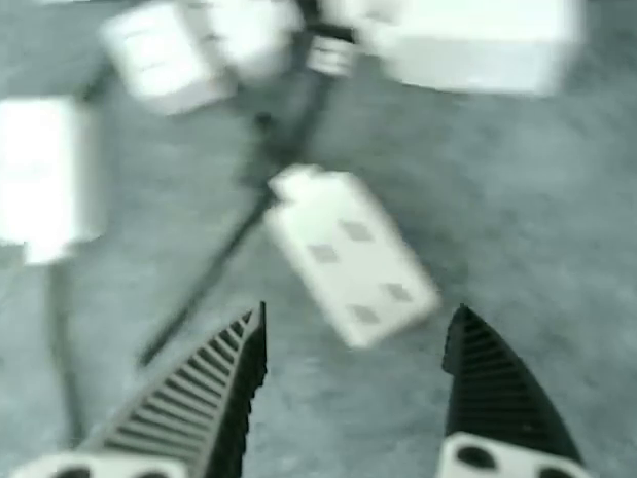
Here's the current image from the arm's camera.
The spot at pixel (554, 299) lies at roughly 13.8 cm from the camera.
The spot at pixel (227, 276) lies at roughly 14.5 cm from the camera.
The spot at pixel (164, 256) lies at roughly 14.6 cm from the camera.
